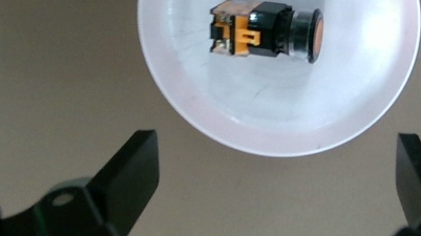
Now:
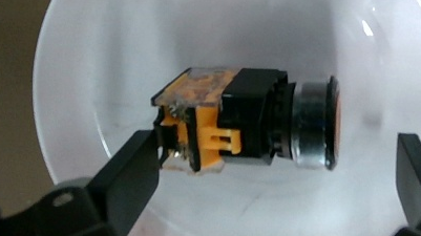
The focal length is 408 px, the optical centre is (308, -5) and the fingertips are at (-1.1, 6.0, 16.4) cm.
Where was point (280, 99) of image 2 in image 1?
[285, 18]
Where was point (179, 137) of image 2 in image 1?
[223, 35]
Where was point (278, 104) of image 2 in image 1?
[283, 20]
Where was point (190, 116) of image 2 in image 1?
[232, 21]
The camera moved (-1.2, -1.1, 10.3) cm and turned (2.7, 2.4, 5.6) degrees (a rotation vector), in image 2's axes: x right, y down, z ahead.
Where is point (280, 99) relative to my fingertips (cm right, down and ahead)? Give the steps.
Match in image 1: (285, 18)
Lens distortion: small
Corrected for the turn = (285, 18) rotated by (-2.7, -2.4, -5.6) degrees = (271, 40)
Parallax in y = 40 - 99 = -59 px
Pixels from centre = 40 - (-5) = 45 px
Depth = (focal length × move down - pixels from centre × move ahead) / parallax = (408 × (-1.1) - 45 × 10.3) / (-59) = (-448.8 - 463.5) / (-59) = -912.3 / (-59) = 15.5 cm
Right of the camera = (x - centre x) × depth / focal length = (280 - 308) × 15.5 / 408 = -1.1 cm
Down from the camera = (y - centre y) × depth / focal length = (99 - (-5)) × 15.5 / 408 = 4.0 cm
Offset = (right, down, depth) - fingertips = (-1.1, 4.0, 15.5) - (-1.1, 6.0, 16.4) = (0.0, -2.0, -0.9) cm
Between the fingers? no
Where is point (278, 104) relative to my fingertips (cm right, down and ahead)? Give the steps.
Match in image 1: (283, 20)
Lens distortion: small
Corrected for the turn = (283, 20) rotated by (-2.7, -2.4, -5.6) degrees = (269, 43)
Parallax in y = 43 - 104 = -61 px
Pixels from centre = 43 - (-5) = 48 px
Depth = (focal length × move down - pixels from centre × move ahead) / parallax = (408 × (-1.1) - 48 × 10.3) / (-61) = (-448.8 - 494.4) / (-61) = -943.2 / (-61) = 15.5 cm
Right of the camera = (x - centre x) × depth / focal length = (278 - 308) × 15.5 / 408 = -1.1 cm
Down from the camera = (y - centre y) × depth / focal length = (104 - (-5)) × 15.5 / 408 = 4.1 cm
Offset = (right, down, depth) - fingertips = (-1.1, 4.1, 15.5) - (-1.1, 6.0, 16.4) = (0.0, -1.9, -0.9) cm
Between the fingers? no
